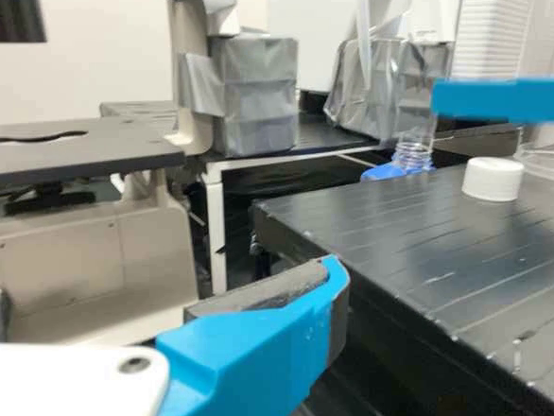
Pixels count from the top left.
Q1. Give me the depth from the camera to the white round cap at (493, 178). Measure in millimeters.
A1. 308 millimeters

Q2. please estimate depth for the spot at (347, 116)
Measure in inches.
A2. 21.6 inches

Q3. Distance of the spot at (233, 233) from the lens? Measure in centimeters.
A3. 61.4 centimeters

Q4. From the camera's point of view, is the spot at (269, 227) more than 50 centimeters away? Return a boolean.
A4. False

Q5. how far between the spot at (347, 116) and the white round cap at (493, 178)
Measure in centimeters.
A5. 26.9 centimeters

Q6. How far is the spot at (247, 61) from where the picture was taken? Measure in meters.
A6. 0.391 meters

